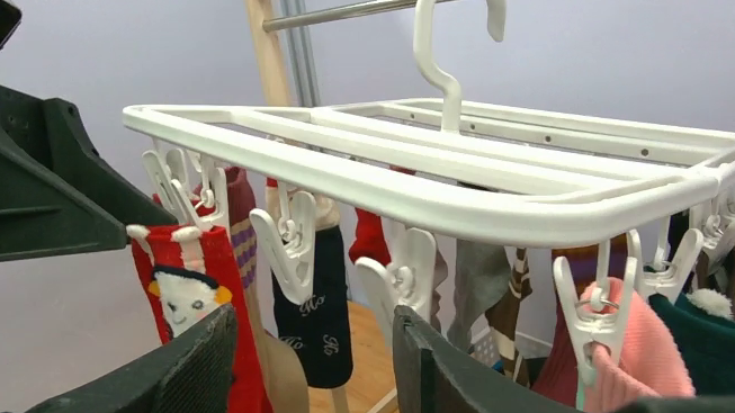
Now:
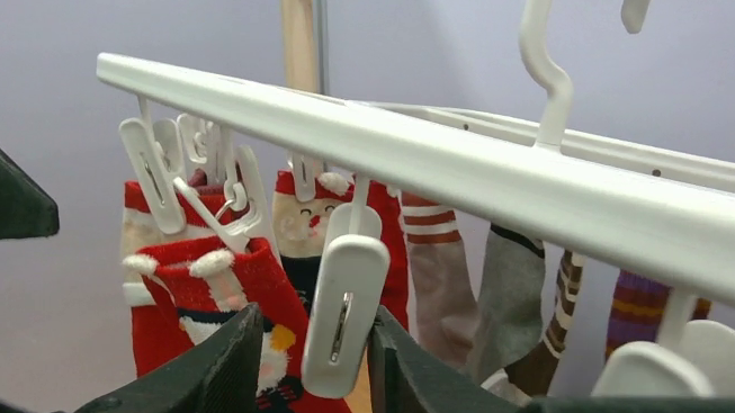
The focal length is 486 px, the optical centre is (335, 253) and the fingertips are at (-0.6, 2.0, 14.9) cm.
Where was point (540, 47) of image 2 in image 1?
[430, 63]
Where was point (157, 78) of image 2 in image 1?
[164, 127]
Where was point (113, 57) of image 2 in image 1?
[133, 112]
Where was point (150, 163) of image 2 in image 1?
[162, 180]
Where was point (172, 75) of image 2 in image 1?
[175, 126]
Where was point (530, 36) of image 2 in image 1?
[421, 58]
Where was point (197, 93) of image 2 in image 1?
[193, 138]
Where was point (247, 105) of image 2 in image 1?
[228, 147]
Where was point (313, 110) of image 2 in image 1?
[271, 152]
